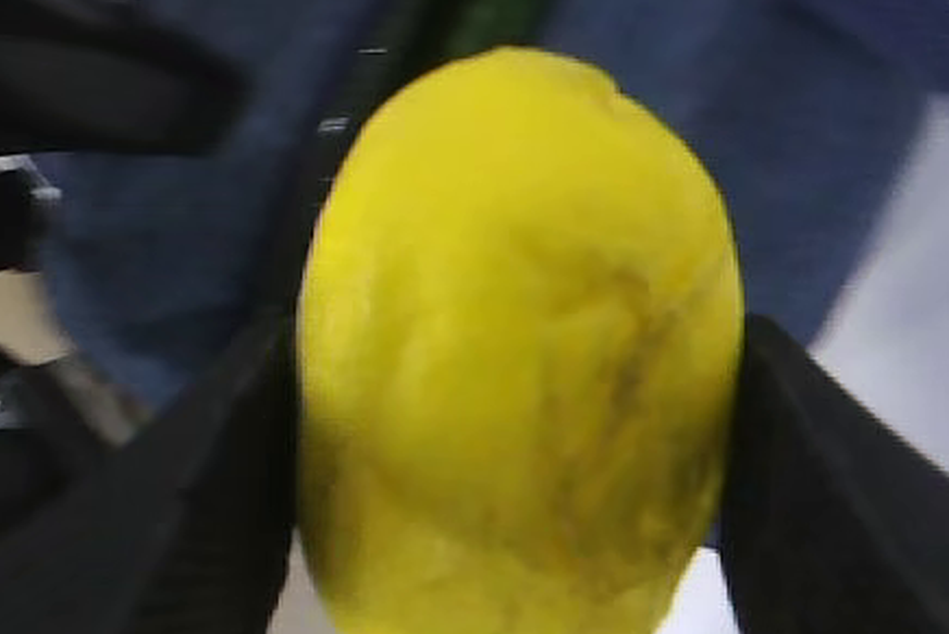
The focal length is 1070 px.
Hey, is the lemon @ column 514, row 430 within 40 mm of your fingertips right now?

Yes

